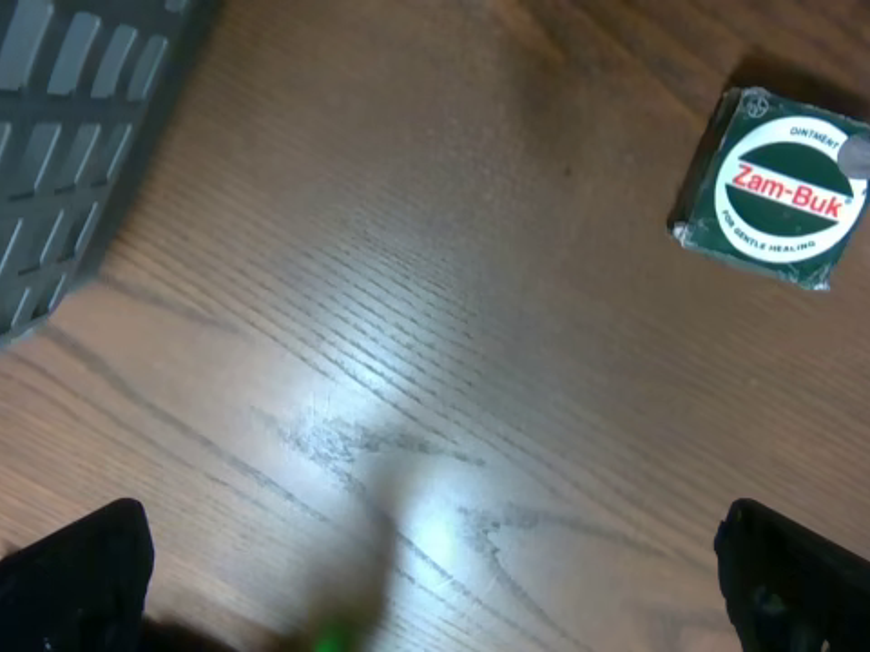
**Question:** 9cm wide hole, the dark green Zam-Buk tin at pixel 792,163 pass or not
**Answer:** yes

